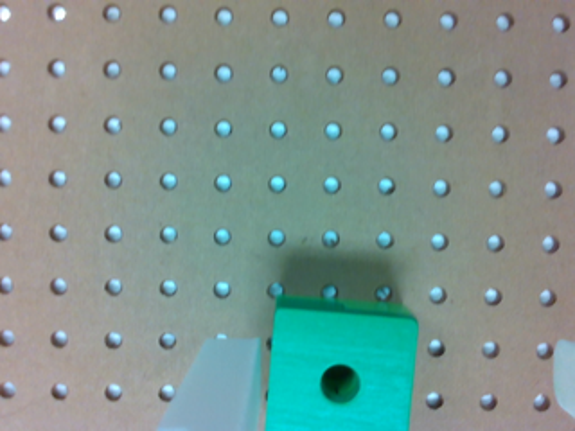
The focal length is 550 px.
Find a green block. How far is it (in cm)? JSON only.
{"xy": [342, 372], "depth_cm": 25.0}
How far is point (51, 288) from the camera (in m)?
0.258
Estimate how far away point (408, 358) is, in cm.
22.6
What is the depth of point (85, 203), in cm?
25.5
